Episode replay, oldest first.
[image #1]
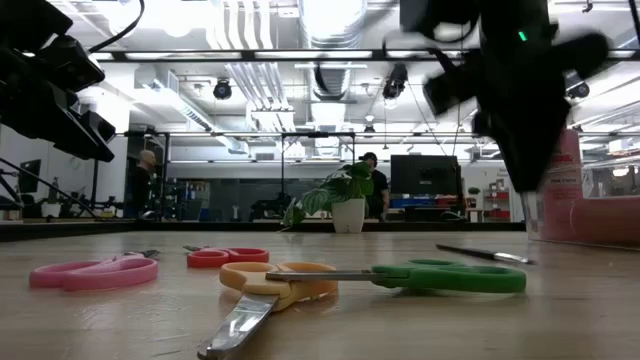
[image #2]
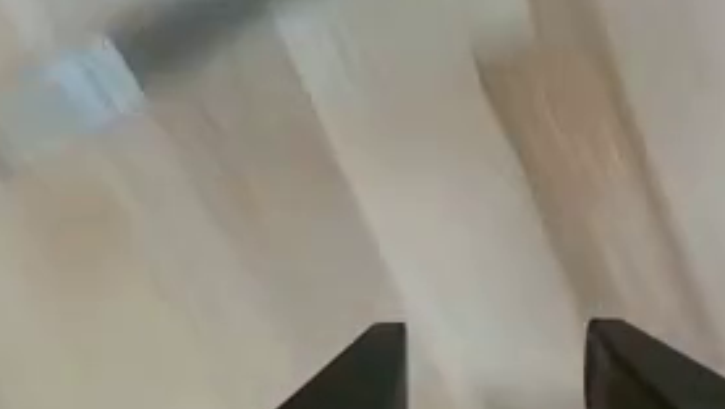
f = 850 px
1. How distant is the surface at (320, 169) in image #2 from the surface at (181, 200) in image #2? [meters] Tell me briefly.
Roughly 0.03 m.
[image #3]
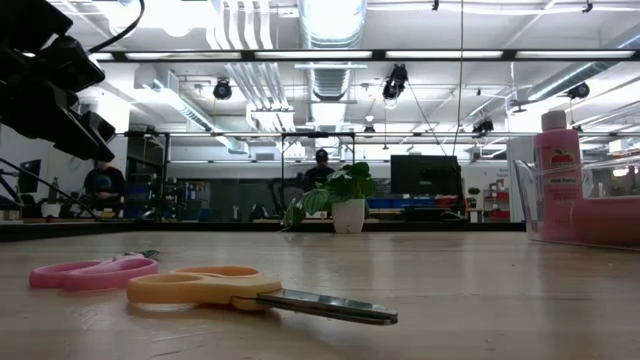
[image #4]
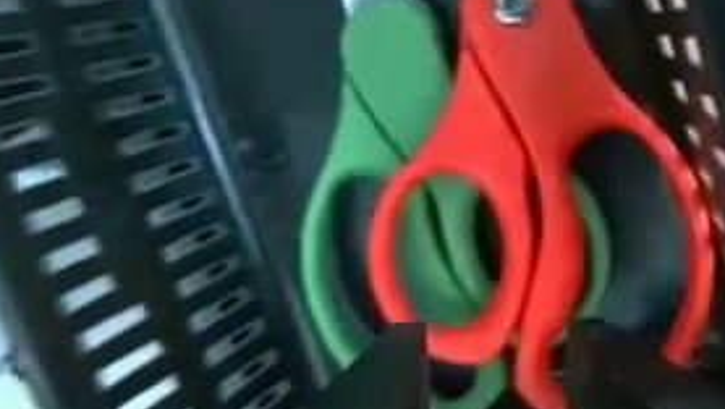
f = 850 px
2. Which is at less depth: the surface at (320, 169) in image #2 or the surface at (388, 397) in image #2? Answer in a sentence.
It's the surface at (388, 397) in image #2.
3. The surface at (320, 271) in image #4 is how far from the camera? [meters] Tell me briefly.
Estimated at 0.16 m.
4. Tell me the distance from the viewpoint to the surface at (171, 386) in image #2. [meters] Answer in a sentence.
Its depth is about 0.18 m.
